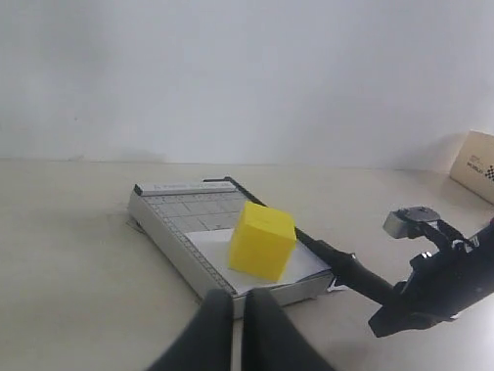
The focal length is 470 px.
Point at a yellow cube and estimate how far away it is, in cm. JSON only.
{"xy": [262, 244], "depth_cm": 51.6}
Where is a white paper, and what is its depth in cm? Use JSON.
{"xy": [303, 264], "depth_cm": 58.6}
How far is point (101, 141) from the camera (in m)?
0.71
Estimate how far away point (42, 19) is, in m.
0.57
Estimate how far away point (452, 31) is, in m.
1.06
